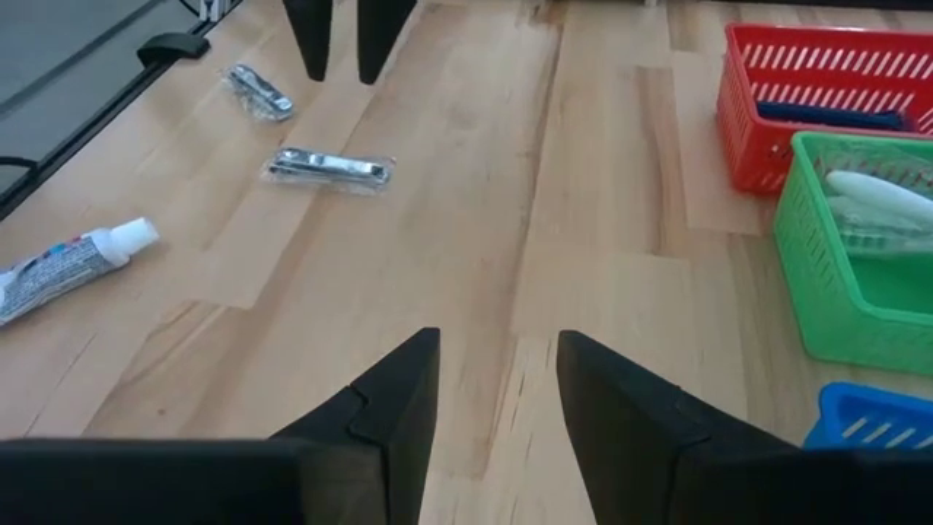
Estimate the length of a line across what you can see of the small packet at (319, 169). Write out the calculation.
Real size: about 8.5 cm
Edge pixels: (265, 164), (390, 177)
Size in the image = sqrt((390 - 265)^2 + (177 - 164)^2) = 126 px
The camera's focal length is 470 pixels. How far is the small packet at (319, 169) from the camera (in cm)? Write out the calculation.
Distance = focal length * real size / size in the image = 470 * 8.5 / 126 = 31.7 cm
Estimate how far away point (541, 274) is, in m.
0.260
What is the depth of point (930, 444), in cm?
16.1
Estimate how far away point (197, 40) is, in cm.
42.7
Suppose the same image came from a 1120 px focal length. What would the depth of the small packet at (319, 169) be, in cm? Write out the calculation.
Distance = focal length * real size / size in the image = 1120 * 8.5 / 126 = 75.6 cm
